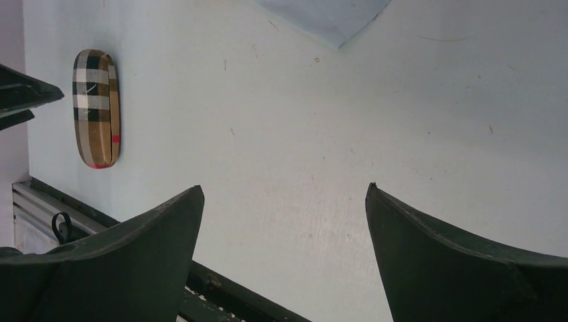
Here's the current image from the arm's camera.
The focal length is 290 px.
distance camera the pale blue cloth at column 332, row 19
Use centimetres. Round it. 25
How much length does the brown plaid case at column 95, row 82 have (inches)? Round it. 6
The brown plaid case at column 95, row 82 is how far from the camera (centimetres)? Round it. 37
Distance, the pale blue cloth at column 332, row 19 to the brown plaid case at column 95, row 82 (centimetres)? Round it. 31
